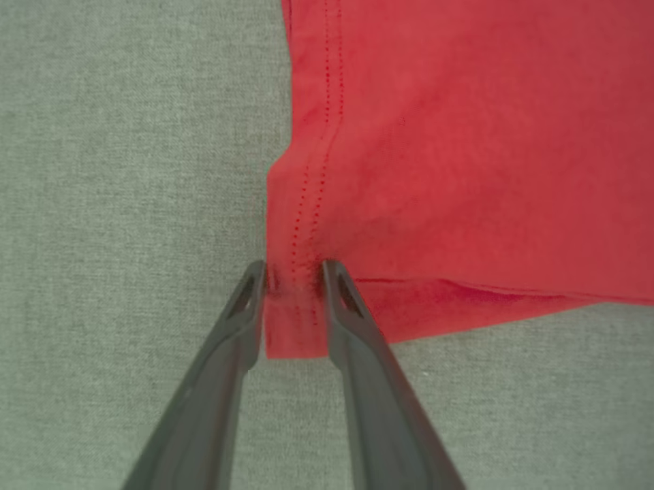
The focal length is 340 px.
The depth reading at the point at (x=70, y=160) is 11 cm.
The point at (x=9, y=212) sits 11 cm from the camera.
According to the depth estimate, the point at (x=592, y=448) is 13 cm from the camera.
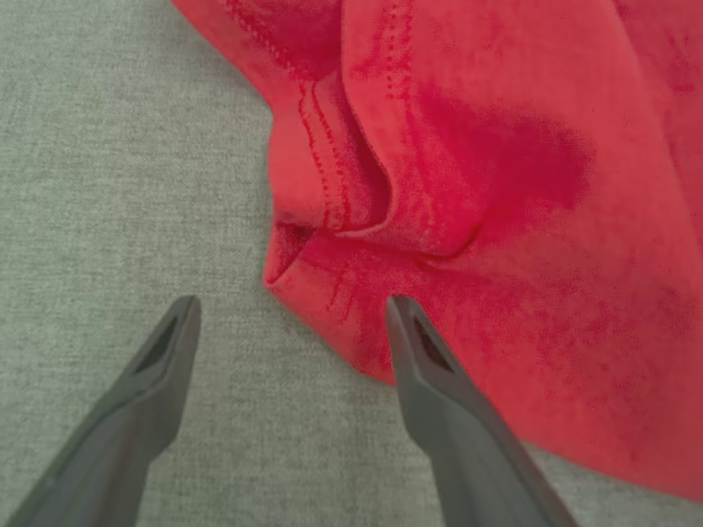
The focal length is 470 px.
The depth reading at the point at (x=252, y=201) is 13 cm.
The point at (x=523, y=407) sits 11 cm from the camera.
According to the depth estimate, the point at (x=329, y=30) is 12 cm from the camera.
